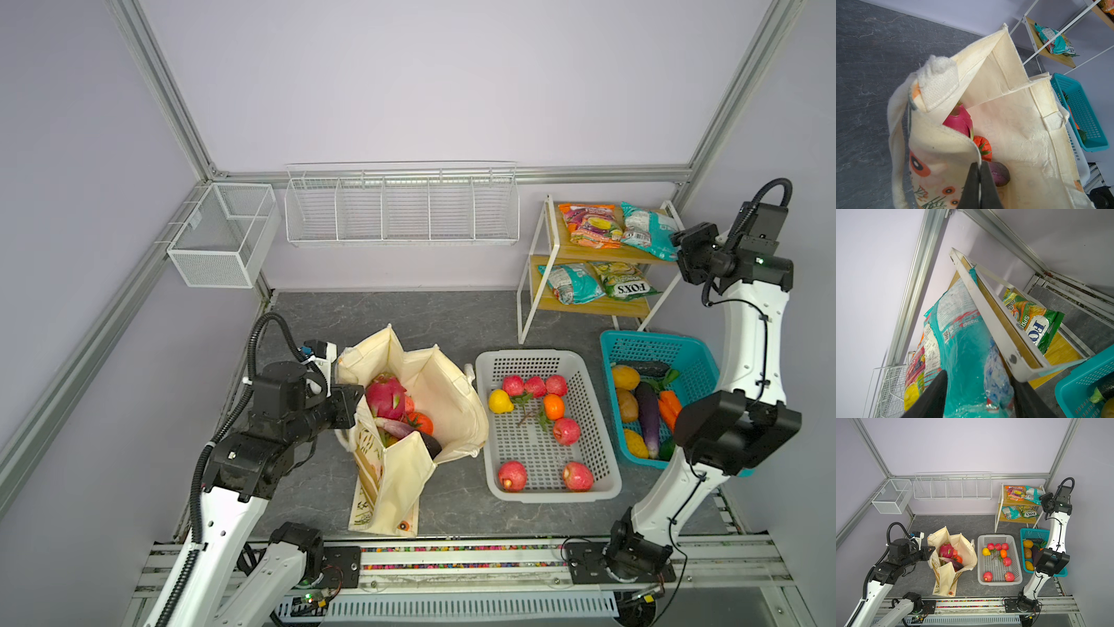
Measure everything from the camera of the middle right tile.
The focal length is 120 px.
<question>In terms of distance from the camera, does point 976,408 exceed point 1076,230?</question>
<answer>no</answer>
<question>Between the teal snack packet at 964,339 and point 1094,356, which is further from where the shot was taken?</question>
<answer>point 1094,356</answer>
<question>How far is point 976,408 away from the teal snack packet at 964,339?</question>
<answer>~51mm</answer>
